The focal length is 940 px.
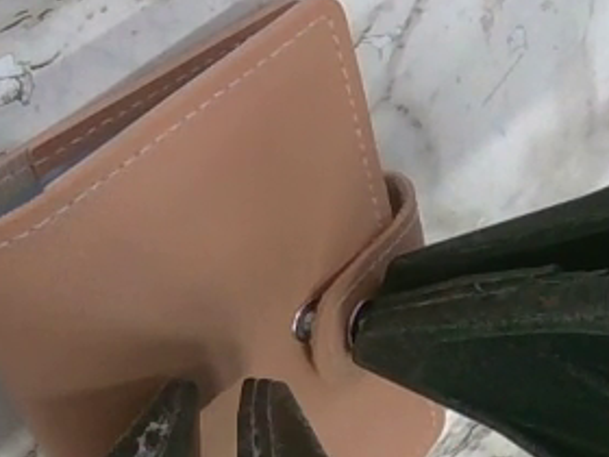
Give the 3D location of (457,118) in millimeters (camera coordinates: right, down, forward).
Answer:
(34, -24, 214)

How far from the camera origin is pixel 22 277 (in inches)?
4.80

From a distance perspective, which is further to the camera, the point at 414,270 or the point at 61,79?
the point at 414,270

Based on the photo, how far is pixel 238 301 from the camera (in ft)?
0.488

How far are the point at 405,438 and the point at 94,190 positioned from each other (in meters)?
0.092

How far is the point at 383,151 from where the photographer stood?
0.198m

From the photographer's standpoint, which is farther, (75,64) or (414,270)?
(414,270)

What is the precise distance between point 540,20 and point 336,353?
105mm

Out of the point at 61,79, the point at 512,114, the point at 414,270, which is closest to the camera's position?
the point at 61,79

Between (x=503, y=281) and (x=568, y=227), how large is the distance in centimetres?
1.3

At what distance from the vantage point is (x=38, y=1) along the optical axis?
13.3cm

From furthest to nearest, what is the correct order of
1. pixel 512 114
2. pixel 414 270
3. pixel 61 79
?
1. pixel 512 114
2. pixel 414 270
3. pixel 61 79

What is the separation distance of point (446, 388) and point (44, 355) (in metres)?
0.068

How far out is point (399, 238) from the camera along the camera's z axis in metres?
0.171

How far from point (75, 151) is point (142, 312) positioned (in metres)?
0.027

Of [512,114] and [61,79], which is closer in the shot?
[61,79]

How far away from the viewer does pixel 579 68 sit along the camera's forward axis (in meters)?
0.245

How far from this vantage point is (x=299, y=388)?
0.164 metres

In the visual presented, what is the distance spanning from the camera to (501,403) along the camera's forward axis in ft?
0.512

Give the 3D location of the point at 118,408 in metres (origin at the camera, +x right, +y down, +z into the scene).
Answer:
(-0.028, 0.027, 0.139)

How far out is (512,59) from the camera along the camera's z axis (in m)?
0.223

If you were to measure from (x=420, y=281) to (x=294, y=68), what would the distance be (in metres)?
0.044

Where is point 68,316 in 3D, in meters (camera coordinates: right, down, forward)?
(-0.033, 0.012, 0.128)
